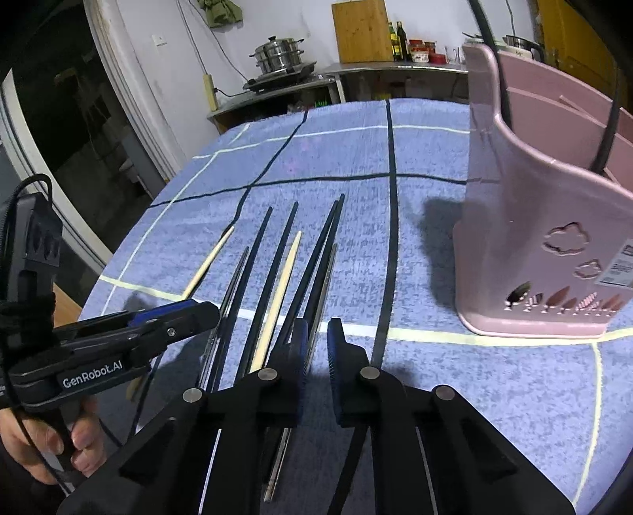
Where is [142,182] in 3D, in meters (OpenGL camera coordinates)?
(-1.498, 0.735, -1.638)

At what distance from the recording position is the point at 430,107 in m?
0.329

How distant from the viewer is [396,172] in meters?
0.224

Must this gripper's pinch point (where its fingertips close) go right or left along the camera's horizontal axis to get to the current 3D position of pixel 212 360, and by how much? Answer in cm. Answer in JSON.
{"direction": "left", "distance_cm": 7.2}

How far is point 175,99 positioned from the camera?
863 millimetres

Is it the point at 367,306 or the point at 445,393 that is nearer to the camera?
the point at 445,393

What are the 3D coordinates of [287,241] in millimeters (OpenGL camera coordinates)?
(-23, 21, -205)

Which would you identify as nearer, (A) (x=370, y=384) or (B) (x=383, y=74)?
(A) (x=370, y=384)

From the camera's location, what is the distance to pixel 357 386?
0.243 ft

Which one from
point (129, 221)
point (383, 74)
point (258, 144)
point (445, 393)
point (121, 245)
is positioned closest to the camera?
point (445, 393)

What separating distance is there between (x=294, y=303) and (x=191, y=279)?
112 mm

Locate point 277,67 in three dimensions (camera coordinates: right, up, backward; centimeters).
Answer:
(-19.1, 104.1, -95.0)

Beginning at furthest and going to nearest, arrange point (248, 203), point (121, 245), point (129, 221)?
point (129, 221), point (121, 245), point (248, 203)

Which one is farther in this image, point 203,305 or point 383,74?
point 383,74

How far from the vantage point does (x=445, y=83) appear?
950mm

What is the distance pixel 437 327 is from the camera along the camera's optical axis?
0.415 ft

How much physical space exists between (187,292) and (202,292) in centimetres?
1.7

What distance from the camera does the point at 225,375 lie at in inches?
5.60

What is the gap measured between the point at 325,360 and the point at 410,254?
3.64 inches

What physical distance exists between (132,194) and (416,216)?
12.229 ft

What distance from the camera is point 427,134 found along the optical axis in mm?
272

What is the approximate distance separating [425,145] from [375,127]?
10.0 centimetres

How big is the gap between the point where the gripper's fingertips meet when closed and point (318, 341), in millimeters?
16

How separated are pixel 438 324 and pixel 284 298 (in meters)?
0.104

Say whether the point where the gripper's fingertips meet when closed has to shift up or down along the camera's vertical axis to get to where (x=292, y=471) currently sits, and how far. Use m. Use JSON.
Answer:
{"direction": "down", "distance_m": 0.073}

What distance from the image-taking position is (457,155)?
22.7 cm

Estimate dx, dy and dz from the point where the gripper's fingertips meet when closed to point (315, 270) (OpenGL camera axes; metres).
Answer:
(-0.001, 0.033, -0.048)
